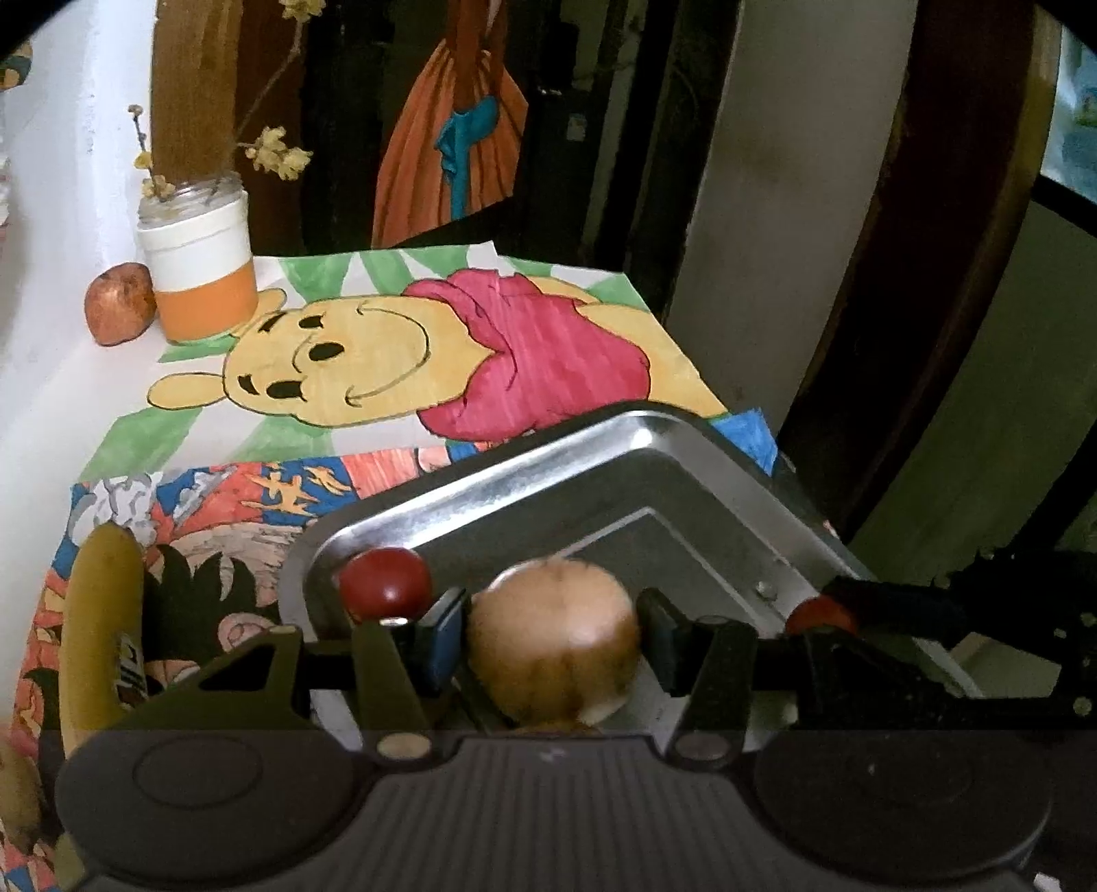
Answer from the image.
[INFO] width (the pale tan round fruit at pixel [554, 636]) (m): 0.046
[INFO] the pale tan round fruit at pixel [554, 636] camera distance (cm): 12.1
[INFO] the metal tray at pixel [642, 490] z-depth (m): 0.228
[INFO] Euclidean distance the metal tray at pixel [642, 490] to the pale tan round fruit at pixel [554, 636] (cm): 11.8
